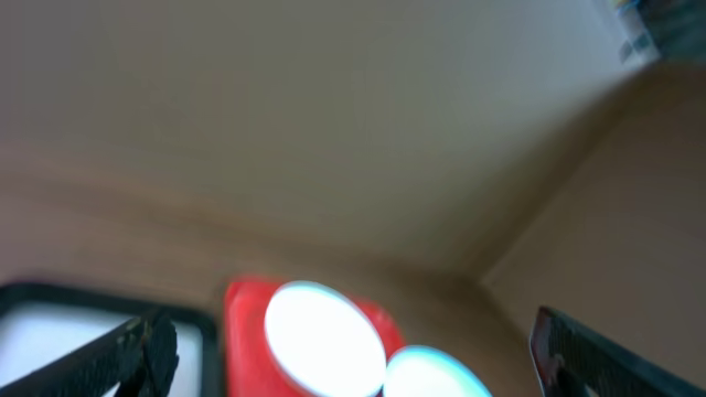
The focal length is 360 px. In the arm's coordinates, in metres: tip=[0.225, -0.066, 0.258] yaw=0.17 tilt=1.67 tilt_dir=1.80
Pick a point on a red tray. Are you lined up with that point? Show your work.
Red tray: at (245, 321)
Going straight down, the gripper lands: below the picture
Error right in the picture ~ 0.008 m
Error up in the picture ~ 0.296 m
Picture right, in the arm's axes = (cos(yaw), sin(yaw)) = (cos(0.17), sin(0.17)) = (0.986, 0.169)
Picture up, in the arm's axes = (-sin(yaw), cos(yaw)) = (-0.169, 0.986)
Move = error right * picture right + error up * picture up = 0.008 * (0.986, 0.169) + 0.296 * (-0.169, 0.986) = (-0.042, 0.293) m
Goal = tip + move = (0.225, -0.066) + (-0.042, 0.293) = (0.183, 0.227) m
Length of the move = sqrt((-0.042)**2 + 0.293**2) = 0.296 m
Lined up (within 0.02 m)? 0.296 >= 0.02, so no
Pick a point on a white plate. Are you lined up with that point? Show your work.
White plate: at (322, 341)
Going straight down, the gripper lands: below the picture
Error right in the picture ~ 0.117 m
Error up in the picture ~ 0.324 m
Picture right, in the arm's axes = (cos(yaw), sin(yaw)) = (cos(0.17), sin(0.17)) = (0.986, 0.169)
Picture up, in the arm's axes = (-sin(yaw), cos(yaw)) = (-0.169, 0.986)
Move = error right * picture right + error up * picture up = 0.117 * (0.986, 0.169) + 0.324 * (-0.169, 0.986) = (0.061, 0.339) m
Goal = tip + move = (0.225, -0.066) + (0.061, 0.339) = (0.286, 0.273) m
Length of the move = sqrt(0.061**2 + 0.339**2) = 0.344 m
Lined up (within 0.02 m)? 0.344 >= 0.02, so no
